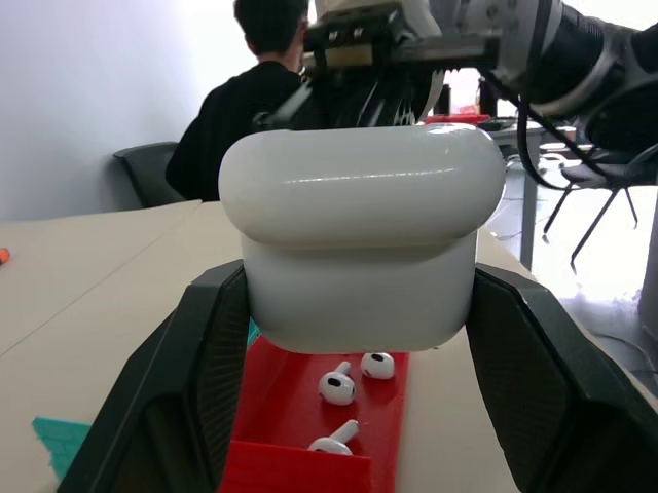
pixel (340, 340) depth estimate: 3in
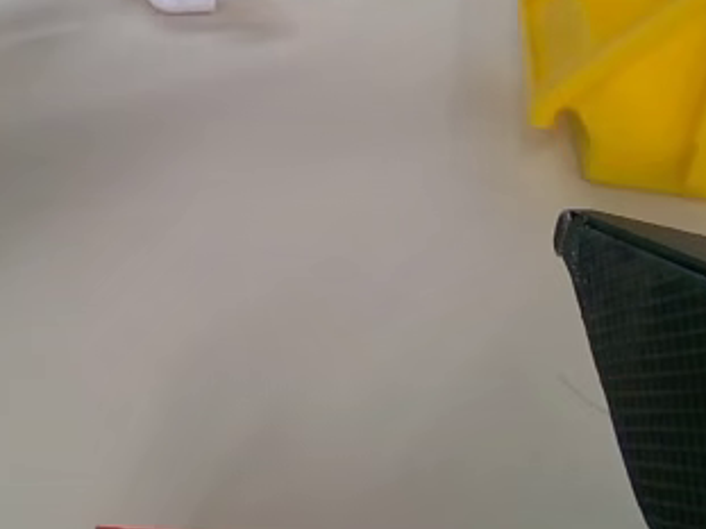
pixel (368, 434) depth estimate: 9in
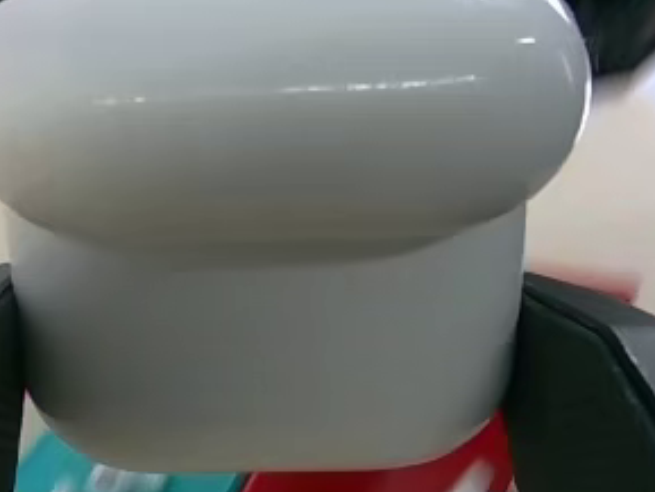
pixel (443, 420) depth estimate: 4in
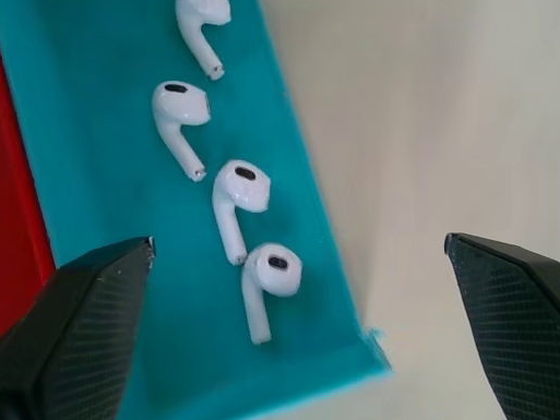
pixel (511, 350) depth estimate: 3in
